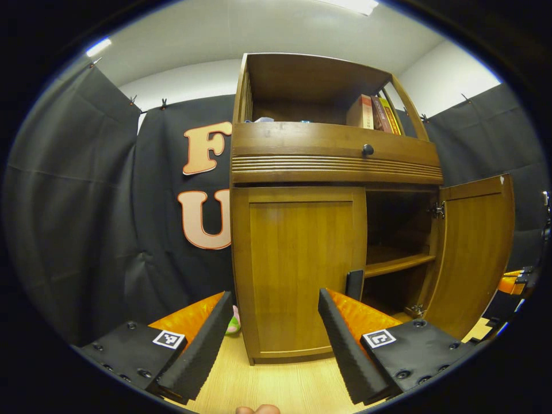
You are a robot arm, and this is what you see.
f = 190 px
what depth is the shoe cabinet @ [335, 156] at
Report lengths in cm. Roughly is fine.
That's 35 cm.
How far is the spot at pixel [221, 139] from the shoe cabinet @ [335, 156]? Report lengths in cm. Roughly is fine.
Looks like 65 cm.
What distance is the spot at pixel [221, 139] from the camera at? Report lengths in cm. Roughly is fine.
The camera is 81 cm from the spot at pixel [221, 139].
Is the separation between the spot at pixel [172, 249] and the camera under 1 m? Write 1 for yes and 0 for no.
1
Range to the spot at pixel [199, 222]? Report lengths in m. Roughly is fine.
I'd estimate 0.78 m.
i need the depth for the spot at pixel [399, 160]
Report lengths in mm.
About 364 mm from the camera.
